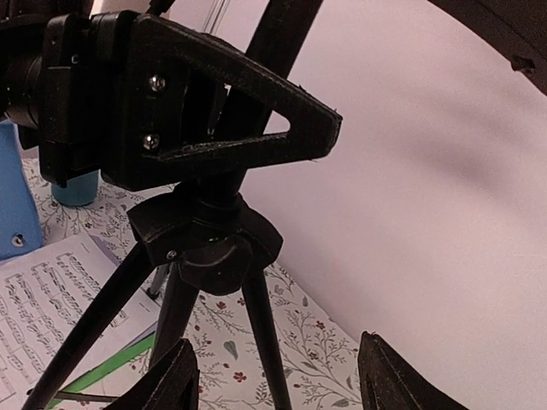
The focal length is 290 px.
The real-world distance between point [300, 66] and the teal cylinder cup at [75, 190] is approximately 497 mm.
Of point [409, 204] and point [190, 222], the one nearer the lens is point [190, 222].
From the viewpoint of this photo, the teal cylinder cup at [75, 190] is 449 mm away.
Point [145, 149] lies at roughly 95 mm from the camera.
